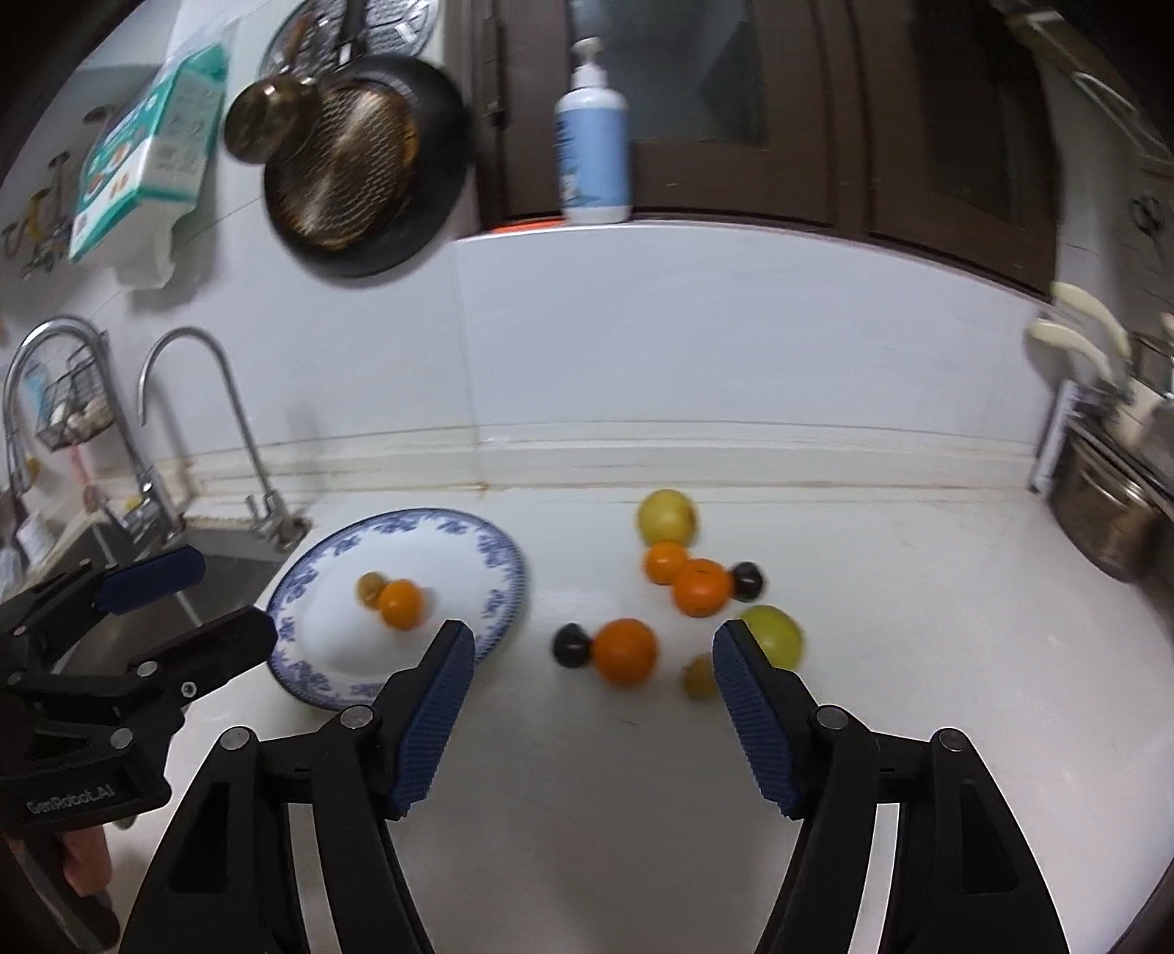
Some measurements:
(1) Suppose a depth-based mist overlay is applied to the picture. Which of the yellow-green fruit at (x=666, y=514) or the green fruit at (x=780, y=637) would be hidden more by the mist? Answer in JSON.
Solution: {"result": "the yellow-green fruit"}
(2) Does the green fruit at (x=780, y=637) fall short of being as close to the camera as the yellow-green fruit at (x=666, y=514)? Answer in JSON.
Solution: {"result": "no"}
